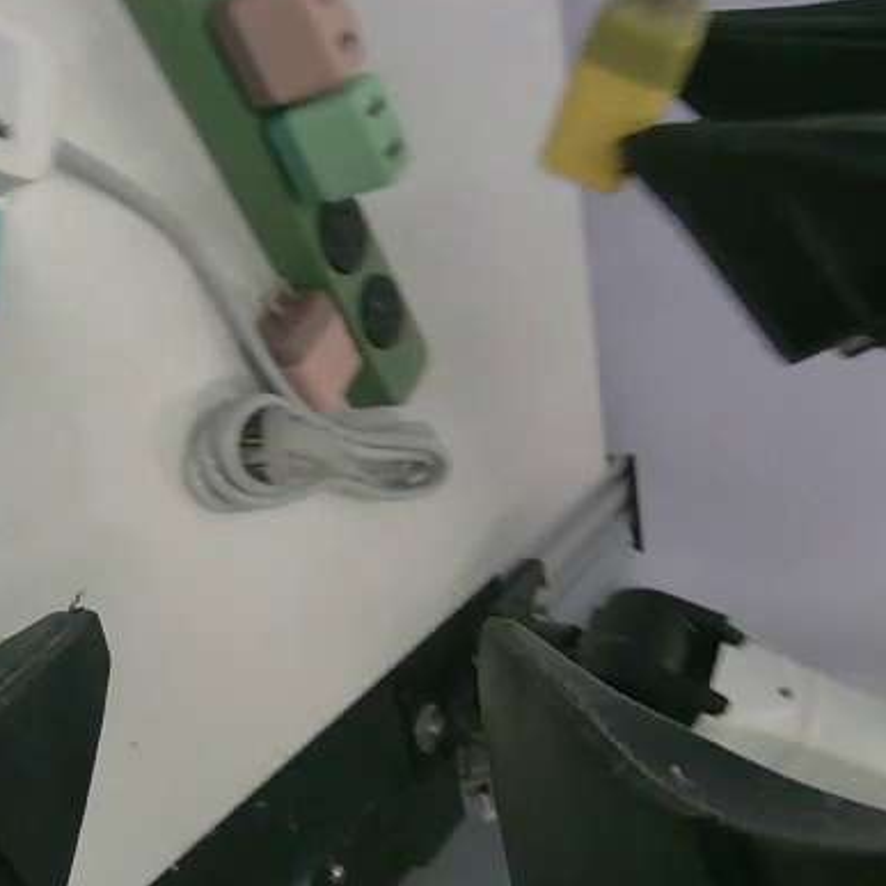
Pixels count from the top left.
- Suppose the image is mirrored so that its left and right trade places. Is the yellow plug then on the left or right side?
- left
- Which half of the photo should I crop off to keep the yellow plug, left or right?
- left
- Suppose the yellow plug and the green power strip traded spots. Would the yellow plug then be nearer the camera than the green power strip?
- no
